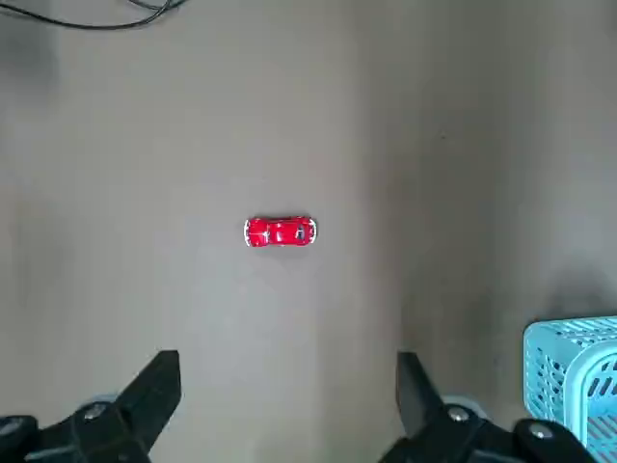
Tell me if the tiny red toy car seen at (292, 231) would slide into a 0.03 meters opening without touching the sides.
no
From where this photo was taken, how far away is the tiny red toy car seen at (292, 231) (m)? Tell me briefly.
Roughly 0.602 meters from the viewpoint.
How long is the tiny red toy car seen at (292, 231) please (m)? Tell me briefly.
around 0.119 meters
